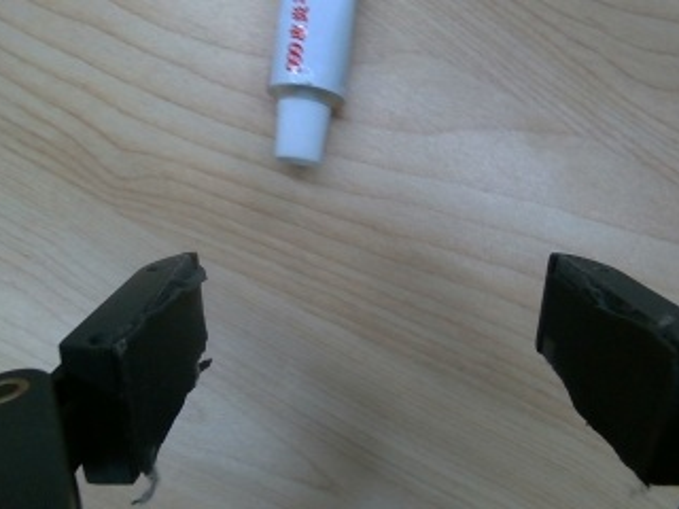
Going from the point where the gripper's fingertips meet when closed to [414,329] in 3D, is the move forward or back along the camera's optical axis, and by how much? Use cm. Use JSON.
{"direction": "forward", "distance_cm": 3.3}

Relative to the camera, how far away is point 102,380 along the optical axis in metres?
0.063

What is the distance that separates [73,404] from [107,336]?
0.43 inches

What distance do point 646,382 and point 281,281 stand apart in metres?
0.100

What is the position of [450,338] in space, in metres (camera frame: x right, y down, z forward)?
(0.035, 0.026, 0.145)

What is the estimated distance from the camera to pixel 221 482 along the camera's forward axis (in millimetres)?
151

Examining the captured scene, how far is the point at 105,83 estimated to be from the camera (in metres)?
0.139

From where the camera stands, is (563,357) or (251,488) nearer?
(563,357)

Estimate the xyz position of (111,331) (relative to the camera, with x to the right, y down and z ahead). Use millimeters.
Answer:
(-33, 11, 66)

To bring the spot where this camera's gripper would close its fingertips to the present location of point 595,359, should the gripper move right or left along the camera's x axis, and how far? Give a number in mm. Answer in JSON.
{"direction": "right", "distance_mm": 36}

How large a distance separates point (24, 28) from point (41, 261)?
0.235 ft

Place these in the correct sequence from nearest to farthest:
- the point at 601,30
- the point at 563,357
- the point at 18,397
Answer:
the point at 18,397 < the point at 563,357 < the point at 601,30

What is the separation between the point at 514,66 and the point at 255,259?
97 millimetres

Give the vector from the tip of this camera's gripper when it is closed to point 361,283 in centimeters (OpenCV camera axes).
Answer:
(-0.1, 0.2, 3.2)

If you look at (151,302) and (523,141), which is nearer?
(151,302)

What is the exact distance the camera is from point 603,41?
0.444ft

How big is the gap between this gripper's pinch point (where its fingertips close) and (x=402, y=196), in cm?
3.9

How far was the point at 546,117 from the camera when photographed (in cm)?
13.8

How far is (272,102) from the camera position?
13.9 cm

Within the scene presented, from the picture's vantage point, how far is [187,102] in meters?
0.139

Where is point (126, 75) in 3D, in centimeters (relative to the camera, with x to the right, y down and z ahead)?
(-6.5, -5.5, 13.9)

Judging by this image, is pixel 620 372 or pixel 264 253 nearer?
pixel 620 372

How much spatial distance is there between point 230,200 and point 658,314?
11.3 cm

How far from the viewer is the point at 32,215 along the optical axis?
14.4 cm

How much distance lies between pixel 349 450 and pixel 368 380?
2.4 centimetres

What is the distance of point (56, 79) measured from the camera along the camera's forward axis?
139mm

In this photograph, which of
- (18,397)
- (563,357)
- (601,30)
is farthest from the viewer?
(601,30)
